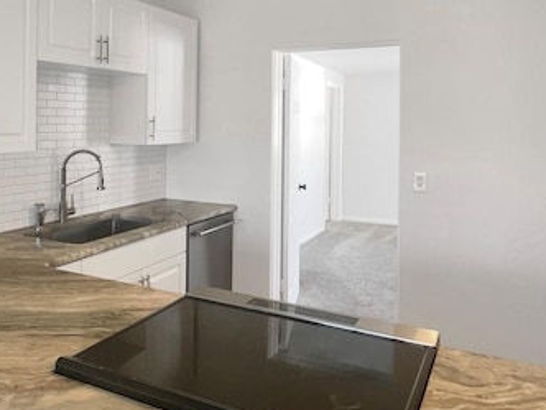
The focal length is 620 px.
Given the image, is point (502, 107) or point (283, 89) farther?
point (283, 89)

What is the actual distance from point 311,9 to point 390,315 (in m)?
2.45

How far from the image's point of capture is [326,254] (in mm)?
7623

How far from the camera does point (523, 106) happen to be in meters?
3.52

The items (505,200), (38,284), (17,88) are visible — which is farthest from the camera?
(505,200)

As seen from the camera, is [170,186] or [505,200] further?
[170,186]

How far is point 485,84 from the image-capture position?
3.61 m

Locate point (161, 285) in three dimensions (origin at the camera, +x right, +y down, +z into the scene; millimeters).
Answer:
(-626, 453, 3429)

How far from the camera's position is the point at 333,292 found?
5798mm

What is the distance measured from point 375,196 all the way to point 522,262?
22.0 ft

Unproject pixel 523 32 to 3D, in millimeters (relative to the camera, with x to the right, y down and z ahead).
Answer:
(1260, -864, 3523)

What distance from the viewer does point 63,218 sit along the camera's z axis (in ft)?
11.1

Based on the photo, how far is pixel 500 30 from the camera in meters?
3.57

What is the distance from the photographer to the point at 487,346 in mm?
3608

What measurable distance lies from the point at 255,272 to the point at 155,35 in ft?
5.45

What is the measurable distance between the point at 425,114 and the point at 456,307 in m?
1.10

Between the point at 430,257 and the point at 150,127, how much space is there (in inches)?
71.8

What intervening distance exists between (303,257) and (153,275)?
13.7 ft

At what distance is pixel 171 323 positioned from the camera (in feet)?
5.59

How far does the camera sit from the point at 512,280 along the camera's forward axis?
11.7 ft

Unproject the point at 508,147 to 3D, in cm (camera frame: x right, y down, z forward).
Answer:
(123, -29, 355)

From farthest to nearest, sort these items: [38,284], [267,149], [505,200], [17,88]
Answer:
[267,149] > [505,200] > [17,88] > [38,284]

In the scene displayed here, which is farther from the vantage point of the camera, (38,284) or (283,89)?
(283,89)
